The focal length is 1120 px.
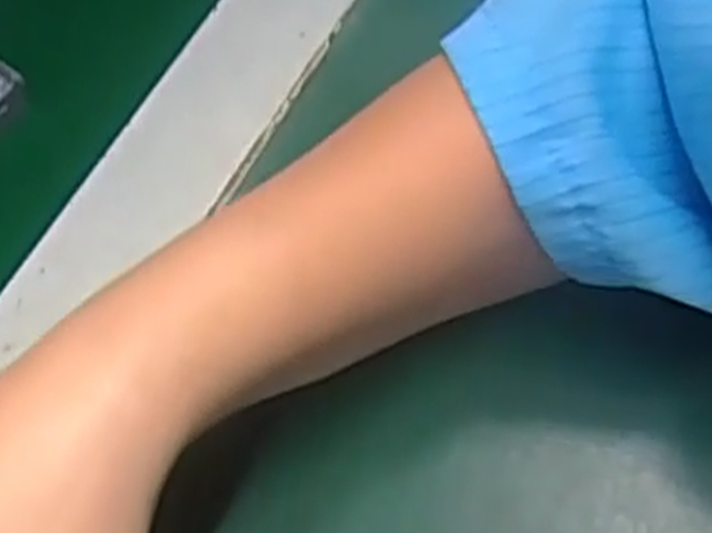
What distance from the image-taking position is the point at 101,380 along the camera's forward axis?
23.2cm

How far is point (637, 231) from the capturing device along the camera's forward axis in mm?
270

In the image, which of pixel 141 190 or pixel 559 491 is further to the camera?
pixel 141 190

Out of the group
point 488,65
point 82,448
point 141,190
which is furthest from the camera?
point 141,190

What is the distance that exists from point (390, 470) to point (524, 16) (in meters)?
0.124

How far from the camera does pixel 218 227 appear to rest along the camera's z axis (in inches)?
10.30

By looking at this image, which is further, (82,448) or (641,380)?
(641,380)

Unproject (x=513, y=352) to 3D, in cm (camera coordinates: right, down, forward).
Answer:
(4.4, 2.4, 30.5)

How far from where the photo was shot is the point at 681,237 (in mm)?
273

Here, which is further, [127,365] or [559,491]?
[559,491]

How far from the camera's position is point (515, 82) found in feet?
0.893

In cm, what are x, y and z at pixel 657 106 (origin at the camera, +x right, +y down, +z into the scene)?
(7.7, -4.1, 28.2)

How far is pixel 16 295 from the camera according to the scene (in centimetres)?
35.1

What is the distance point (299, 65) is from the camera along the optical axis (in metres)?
0.402

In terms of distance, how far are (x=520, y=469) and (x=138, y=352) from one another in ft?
0.369

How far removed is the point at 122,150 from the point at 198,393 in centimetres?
16.0

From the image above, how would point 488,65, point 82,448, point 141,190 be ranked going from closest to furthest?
point 82,448
point 488,65
point 141,190

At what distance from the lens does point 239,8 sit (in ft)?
1.377

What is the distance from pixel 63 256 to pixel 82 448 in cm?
13.9

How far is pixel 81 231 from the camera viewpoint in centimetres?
36.0

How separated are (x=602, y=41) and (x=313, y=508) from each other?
0.141 meters

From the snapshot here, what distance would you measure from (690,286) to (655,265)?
1.1cm

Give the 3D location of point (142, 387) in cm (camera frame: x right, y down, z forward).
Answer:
(-4.4, 2.5, 23.5)
